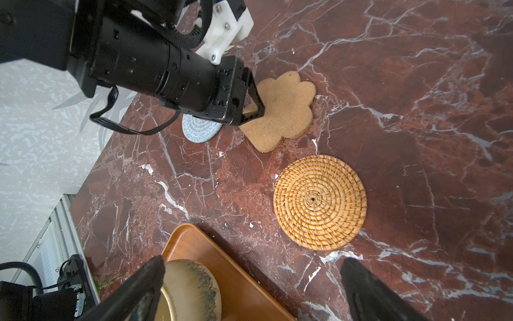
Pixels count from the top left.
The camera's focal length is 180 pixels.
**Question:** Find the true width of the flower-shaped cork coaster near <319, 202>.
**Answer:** 10.6cm

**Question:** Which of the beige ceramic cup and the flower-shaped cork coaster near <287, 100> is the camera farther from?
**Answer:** the flower-shaped cork coaster

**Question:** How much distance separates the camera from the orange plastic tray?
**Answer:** 22.8cm

